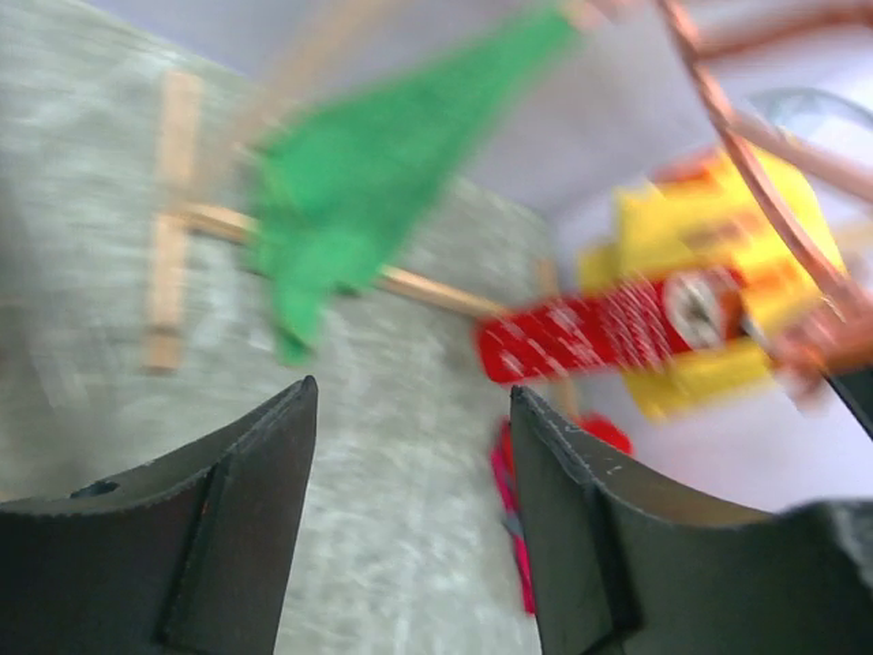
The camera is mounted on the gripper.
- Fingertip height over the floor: 0.308 meters
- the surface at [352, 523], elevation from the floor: 0.000 meters
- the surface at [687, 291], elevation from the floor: 0.293 meters
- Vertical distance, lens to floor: 0.412 meters
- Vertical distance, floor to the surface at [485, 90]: 0.227 meters
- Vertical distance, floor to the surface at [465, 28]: 0.178 meters
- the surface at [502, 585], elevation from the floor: 0.000 meters
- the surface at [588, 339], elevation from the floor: 0.199 meters
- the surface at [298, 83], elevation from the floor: 0.021 meters
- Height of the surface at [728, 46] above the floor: 0.395 meters
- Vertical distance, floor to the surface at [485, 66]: 0.236 meters
